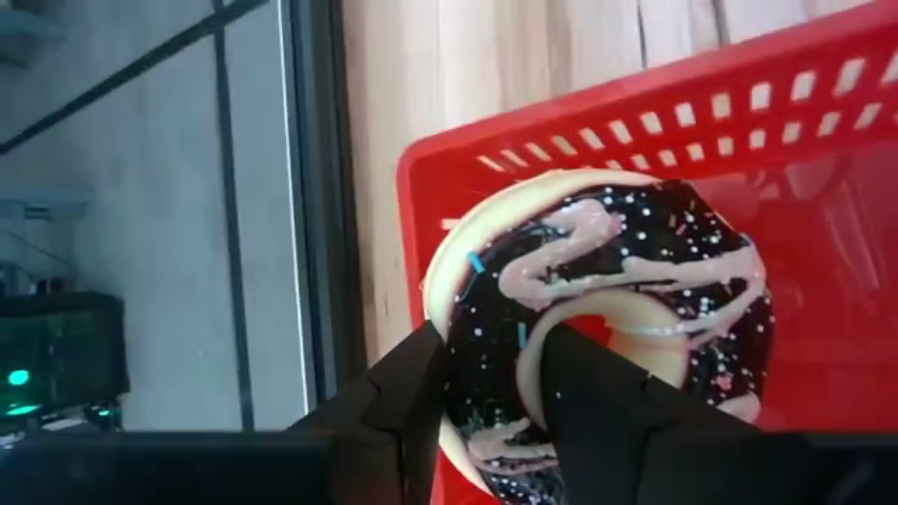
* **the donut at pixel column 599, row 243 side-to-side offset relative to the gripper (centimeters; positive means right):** 2
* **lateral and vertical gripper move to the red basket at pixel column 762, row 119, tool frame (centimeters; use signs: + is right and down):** (6, -5)
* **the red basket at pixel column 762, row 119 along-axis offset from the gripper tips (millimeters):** 16
